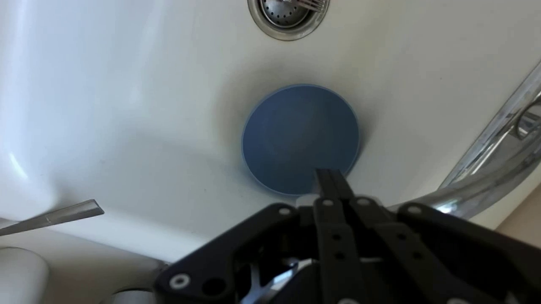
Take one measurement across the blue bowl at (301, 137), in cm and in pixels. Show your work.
True span ~ 16.8 cm
Opposite edges: (246, 165), (353, 112)
Apparent span = sqrt((353 - 246)**2 + (165 - 112)**2) = 119 px
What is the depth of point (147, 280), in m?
0.381
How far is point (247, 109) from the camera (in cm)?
48.3
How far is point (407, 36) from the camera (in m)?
0.448
